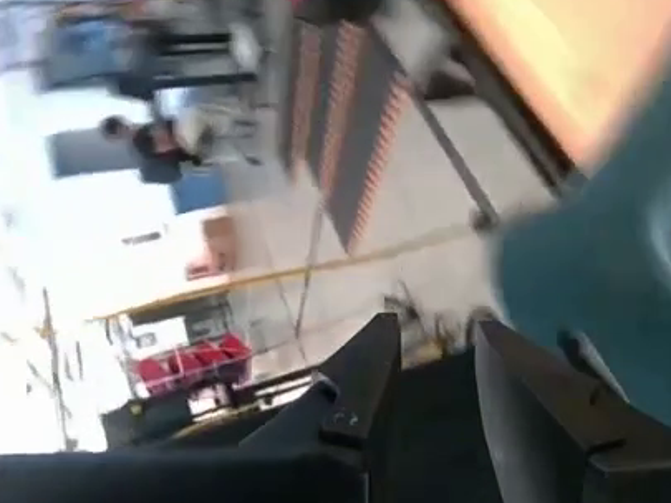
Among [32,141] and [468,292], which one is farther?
[32,141]

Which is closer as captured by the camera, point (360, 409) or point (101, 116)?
point (360, 409)

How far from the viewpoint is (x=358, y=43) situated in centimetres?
263.9

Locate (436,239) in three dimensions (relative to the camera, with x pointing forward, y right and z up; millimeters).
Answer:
(2338, 451, 55)

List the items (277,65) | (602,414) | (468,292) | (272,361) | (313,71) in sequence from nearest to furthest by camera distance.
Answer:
(602,414) → (468,292) → (313,71) → (277,65) → (272,361)

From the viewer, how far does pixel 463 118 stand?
1.962 meters

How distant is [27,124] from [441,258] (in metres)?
3.456

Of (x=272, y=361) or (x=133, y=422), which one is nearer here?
(x=133, y=422)

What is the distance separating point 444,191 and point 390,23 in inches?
30.90

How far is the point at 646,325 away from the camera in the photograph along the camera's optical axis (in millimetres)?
305

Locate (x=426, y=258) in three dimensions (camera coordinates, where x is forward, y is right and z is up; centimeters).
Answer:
(246.6, 42.9, -3.5)

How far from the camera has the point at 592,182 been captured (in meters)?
0.284

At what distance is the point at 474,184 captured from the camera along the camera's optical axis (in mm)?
1985

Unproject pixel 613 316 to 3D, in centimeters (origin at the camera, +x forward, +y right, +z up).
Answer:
(30.7, 16.9, -4.0)

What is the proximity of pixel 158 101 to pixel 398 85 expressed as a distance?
2.532m

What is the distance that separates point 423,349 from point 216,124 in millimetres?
2705

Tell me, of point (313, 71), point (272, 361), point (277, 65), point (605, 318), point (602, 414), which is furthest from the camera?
point (272, 361)

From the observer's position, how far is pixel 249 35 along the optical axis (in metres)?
4.069

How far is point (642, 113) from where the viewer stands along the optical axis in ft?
0.813

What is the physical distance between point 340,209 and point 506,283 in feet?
10.070

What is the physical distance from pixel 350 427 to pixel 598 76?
1.201 ft

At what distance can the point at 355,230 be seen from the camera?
127.35 inches

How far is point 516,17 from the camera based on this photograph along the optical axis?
41.3 cm
